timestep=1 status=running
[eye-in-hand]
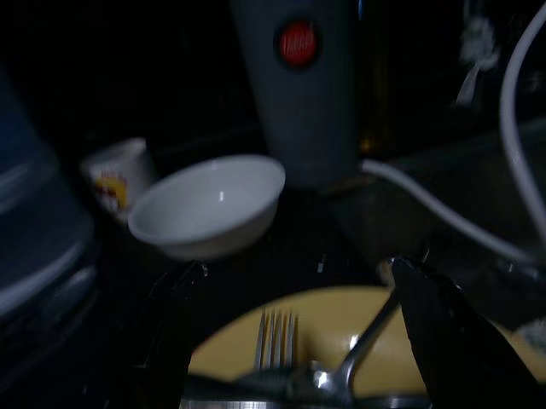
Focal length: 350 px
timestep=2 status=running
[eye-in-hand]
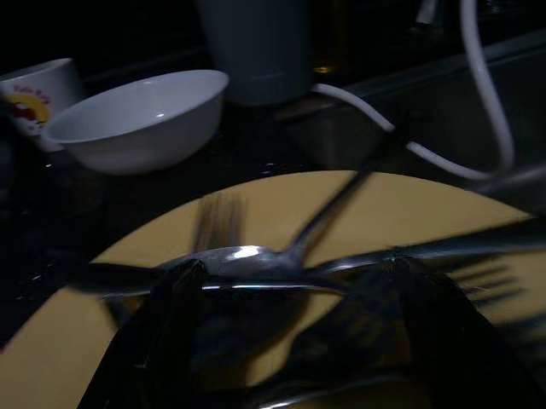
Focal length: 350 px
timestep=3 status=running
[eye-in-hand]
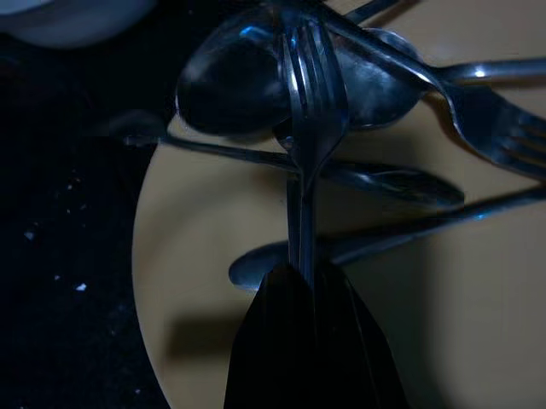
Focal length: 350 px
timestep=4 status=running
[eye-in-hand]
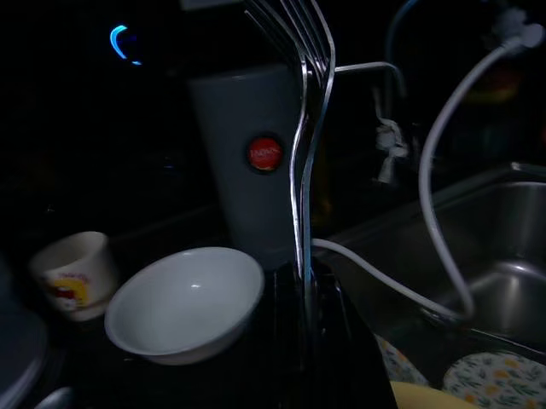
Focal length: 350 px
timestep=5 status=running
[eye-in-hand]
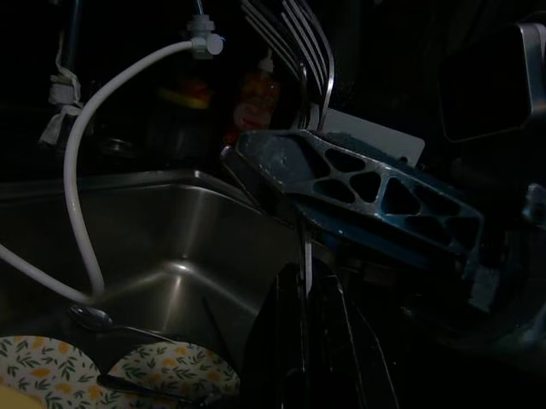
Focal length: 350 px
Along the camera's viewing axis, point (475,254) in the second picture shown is 4.7 inches out.
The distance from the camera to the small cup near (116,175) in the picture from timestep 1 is 15.0 inches.
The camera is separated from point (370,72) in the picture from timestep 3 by 4.7 inches.
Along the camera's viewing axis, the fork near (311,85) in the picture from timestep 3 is 4.3 inches out.
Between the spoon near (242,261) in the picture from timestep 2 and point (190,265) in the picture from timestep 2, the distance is 1.5 inches.
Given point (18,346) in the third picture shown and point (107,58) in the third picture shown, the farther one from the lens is point (107,58) in the third picture shown.
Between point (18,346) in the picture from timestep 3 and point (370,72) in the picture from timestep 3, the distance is 7.2 inches.
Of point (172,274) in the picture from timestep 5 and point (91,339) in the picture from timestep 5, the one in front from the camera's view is point (91,339) in the picture from timestep 5.
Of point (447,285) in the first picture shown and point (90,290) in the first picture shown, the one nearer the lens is point (447,285) in the first picture shown.
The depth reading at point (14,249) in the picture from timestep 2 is 8.5 inches.
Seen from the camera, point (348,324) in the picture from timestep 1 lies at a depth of 8.0 inches.
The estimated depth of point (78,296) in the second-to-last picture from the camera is 14.6 inches.
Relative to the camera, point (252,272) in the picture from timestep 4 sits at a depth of 14.1 inches.
